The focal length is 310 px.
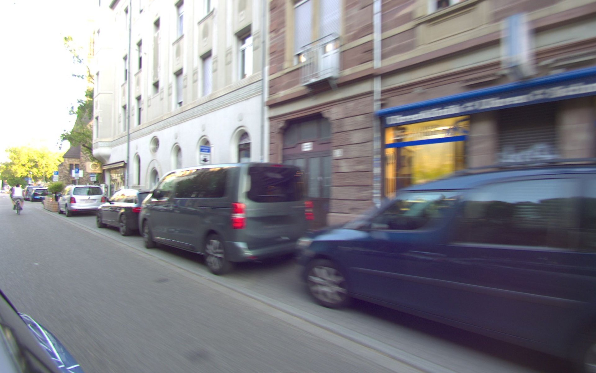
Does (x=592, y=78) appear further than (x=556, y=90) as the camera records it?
No

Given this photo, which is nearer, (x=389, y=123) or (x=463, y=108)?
(x=463, y=108)

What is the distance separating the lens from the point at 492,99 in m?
5.74

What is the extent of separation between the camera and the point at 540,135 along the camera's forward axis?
217 inches

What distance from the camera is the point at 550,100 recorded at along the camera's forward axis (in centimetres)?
537

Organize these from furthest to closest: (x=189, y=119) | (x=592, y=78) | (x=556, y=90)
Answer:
1. (x=189, y=119)
2. (x=556, y=90)
3. (x=592, y=78)

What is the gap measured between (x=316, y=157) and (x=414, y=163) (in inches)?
113

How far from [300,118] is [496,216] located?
7.52m

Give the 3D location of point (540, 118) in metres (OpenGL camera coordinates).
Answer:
(4.41, 1.16, -5.53)

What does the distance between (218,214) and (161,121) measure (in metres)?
14.4

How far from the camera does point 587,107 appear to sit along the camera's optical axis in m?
4.93

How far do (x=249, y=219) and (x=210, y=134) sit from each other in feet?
31.2

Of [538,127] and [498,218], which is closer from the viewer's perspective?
[498,218]

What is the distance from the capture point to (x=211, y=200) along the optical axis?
5.30m

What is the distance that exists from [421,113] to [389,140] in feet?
3.44

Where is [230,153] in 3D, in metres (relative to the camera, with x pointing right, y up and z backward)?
(-2.50, 1.24, -12.36)

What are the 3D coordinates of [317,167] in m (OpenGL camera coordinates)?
(0.72, 0.52, -9.13)

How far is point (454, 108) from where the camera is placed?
6.17 metres

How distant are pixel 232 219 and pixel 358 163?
4.09 meters

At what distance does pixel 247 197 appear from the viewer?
487 centimetres

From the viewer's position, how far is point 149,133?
61.4 ft

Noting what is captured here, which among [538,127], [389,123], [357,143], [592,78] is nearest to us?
[592,78]

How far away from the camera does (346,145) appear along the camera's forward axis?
806 cm
